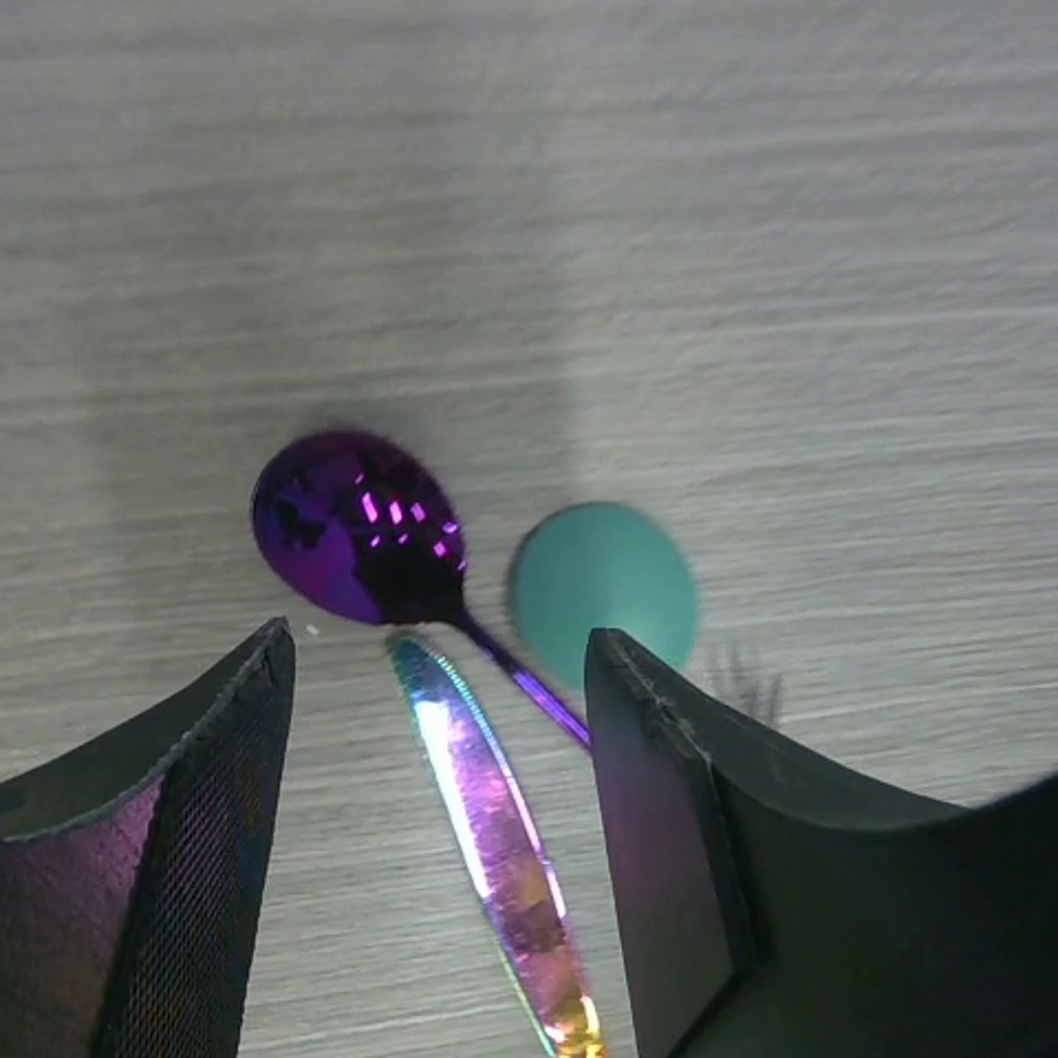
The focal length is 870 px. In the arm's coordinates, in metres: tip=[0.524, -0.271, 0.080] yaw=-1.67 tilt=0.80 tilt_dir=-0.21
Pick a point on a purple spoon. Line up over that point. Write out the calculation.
Purple spoon: pixel (355, 527)
Spot straight below the gripper: (424, 598)
Gap right in the image ≈ -0.015 m
Gap up in the image ≈ 0.017 m
Image right, in the arm's axes = (cos(yaw), sin(yaw)) = (cos(-1.67), sin(-1.67)) = (-0.099, -0.995)
Image up, in the arm's axes = (-sin(yaw), cos(yaw)) = (0.995, -0.099)
Move = gap right * image right + gap up * image up = -0.015 * (-0.099, -0.995) + 0.017 * (0.995, -0.099) = (0.018, 0.013) m
Goal = tip + move = (0.524, -0.271) + (0.018, 0.013) = (0.542, -0.258) m
Distance to move = sqrt(0.018^2 + 0.013^2) = 0.022 m
Lined up before the move (within 0.02 m)? 0.022 >= 0.02, so no
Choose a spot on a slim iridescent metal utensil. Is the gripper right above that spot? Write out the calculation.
Slim iridescent metal utensil: pixel (499, 825)
Spot straight below the gripper: (424, 598)
Gap right in the image ≈ 0.020 m
Gap up in the image ≈ -0.058 m
Image right, in the arm's axes = (cos(yaw), sin(yaw)) = (cos(-1.67), sin(-1.67)) = (-0.099, -0.995)
Image up, in the arm's axes = (-sin(yaw), cos(yaw)) = (0.995, -0.099)
Move = gap right * image right + gap up * image up = 0.020 * (-0.099, -0.995) + (-0.058) * (0.995, -0.099) = (-0.060, -0.014) m
Goal = tip + move = (0.524, -0.271) + (-0.060, -0.014) = (0.464, -0.285) m
Distance to move = sqrt((-0.060)^2 + (-0.014)^2) = 0.062 m
Lined up (within 0.02 m)? 0.062 >= 0.02, so no
